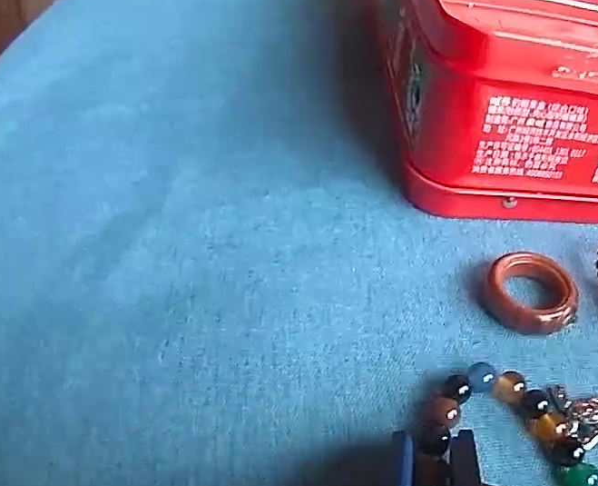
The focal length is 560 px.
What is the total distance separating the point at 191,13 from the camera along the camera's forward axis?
32.1cm

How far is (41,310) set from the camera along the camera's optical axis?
0.16 metres

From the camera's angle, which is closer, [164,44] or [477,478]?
[477,478]

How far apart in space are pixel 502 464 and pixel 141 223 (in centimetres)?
13.4

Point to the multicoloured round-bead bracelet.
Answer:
(567,459)

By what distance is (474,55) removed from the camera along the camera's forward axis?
14.5 cm

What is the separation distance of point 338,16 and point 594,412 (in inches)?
10.55

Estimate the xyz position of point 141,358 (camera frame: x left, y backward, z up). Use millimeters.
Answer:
(44, -145, -30)

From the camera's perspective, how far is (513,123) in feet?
0.52

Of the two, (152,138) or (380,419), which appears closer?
(380,419)

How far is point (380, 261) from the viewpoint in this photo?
17.0 cm

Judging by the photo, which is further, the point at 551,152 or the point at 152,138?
the point at 152,138

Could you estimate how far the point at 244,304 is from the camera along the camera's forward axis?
0.519ft

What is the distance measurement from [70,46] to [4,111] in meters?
0.07

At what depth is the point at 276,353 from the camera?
0.477ft

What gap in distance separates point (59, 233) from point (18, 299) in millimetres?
29

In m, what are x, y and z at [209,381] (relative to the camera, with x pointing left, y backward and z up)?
(0.024, -0.140, -0.035)

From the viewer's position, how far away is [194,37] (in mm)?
293
